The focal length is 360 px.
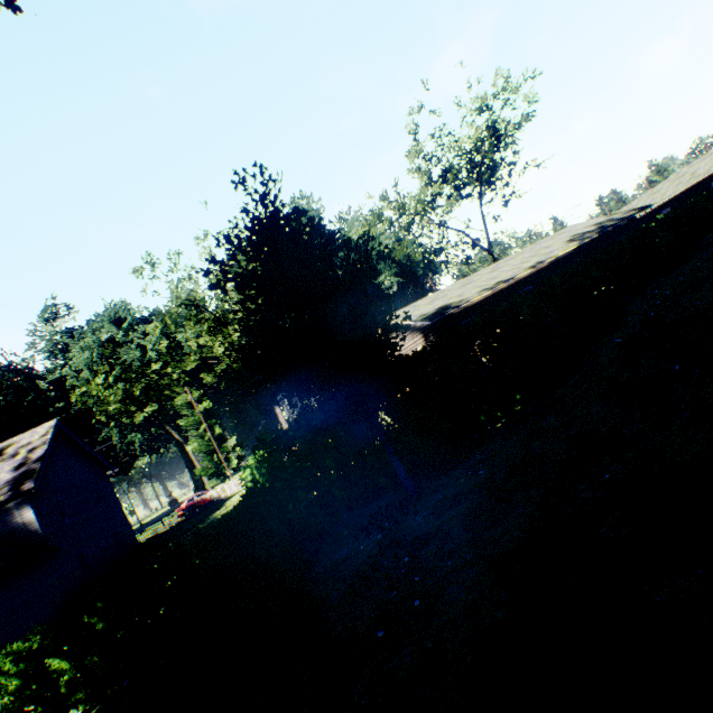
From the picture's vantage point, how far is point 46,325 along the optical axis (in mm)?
56636

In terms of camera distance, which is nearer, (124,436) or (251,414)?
(124,436)

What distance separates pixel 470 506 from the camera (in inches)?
274

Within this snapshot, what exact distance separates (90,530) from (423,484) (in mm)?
25048

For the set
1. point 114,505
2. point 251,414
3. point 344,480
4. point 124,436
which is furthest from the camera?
point 251,414

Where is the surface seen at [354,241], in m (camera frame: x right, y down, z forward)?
(-0.29, -23.07, 71.93)

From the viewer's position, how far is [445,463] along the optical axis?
1020cm

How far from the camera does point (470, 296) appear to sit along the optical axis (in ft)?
72.9

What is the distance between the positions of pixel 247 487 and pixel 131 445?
55.9 metres

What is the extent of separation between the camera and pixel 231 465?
174 ft

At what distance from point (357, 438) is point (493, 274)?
21.9 meters

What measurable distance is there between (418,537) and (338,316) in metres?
5.20

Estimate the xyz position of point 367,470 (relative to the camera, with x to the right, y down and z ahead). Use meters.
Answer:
(0.30, 3.10, 9.77)

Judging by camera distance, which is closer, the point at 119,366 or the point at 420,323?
the point at 420,323

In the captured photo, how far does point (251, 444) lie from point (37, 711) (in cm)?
7277

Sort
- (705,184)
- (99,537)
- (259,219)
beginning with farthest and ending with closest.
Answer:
(705,184)
(99,537)
(259,219)

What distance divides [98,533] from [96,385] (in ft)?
124

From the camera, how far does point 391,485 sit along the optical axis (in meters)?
10.9

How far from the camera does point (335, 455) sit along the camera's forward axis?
971 cm

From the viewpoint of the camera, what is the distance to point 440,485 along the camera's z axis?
881cm

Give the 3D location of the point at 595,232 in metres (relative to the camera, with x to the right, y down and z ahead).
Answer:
(16.86, -8.72, 25.16)

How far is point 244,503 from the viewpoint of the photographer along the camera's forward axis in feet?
32.9
